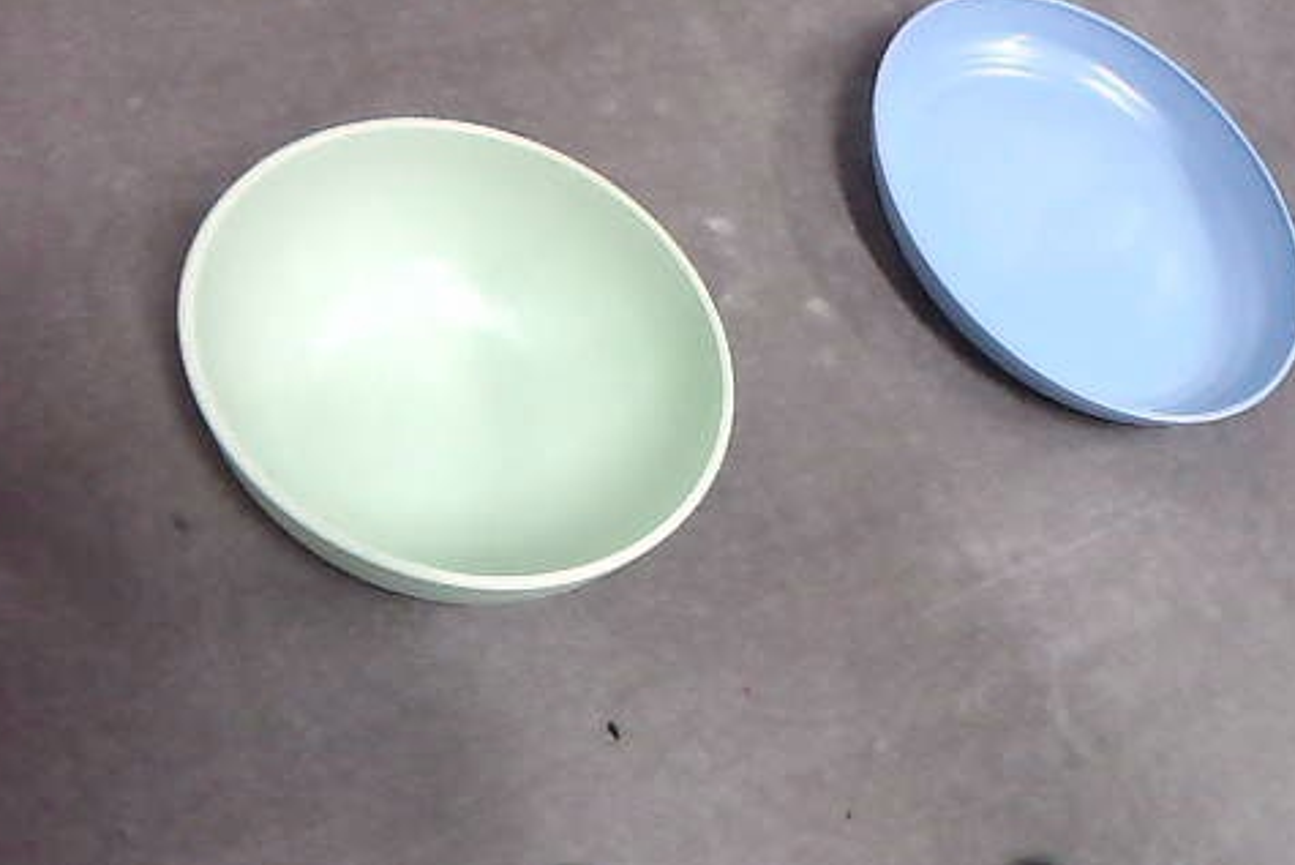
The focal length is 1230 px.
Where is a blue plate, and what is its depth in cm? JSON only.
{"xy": [1086, 211], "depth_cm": 50.9}
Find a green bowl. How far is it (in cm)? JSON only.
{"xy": [453, 353], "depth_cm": 36.2}
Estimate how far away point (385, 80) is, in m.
0.400
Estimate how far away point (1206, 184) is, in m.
0.535
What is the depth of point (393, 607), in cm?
33.7
